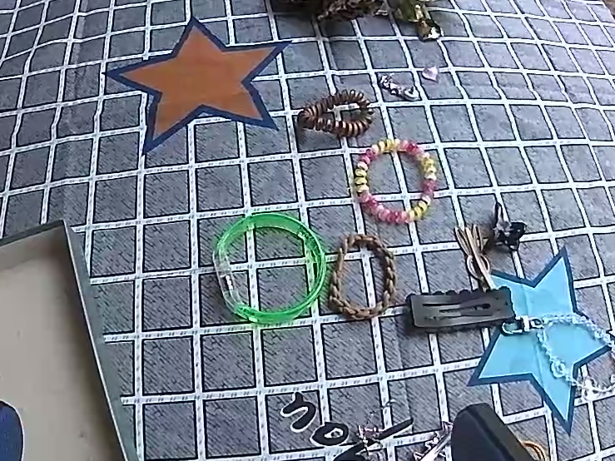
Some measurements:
(1) What width must the gripper clear to close on the green wristband?
(A) 0.041m
(B) 0.076m
Solution: B
(2) distance camera the green wristband
(A) 0.366m
(B) 1.378m
(C) 2.672m
(D) 0.710m
Solution: A
